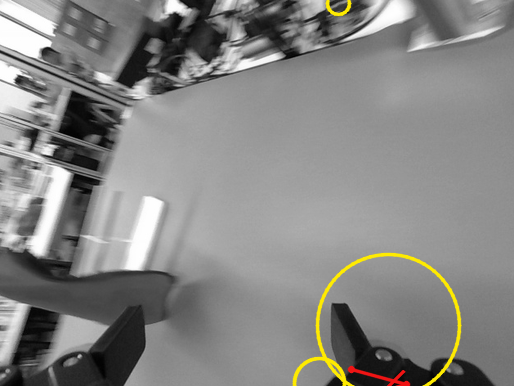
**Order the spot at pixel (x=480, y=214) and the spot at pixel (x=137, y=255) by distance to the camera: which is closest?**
The spot at pixel (x=480, y=214)

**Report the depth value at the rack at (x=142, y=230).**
82.2 centimetres

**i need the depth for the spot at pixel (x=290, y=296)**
42.9 centimetres

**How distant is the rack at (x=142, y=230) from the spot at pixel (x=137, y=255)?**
6.3 centimetres

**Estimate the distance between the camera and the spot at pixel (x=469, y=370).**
9.3 centimetres

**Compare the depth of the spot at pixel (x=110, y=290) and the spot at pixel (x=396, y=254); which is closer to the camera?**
The spot at pixel (x=396, y=254)

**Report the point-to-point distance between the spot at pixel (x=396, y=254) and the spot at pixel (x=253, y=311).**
23.5 centimetres

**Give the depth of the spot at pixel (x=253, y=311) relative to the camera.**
47.5 centimetres

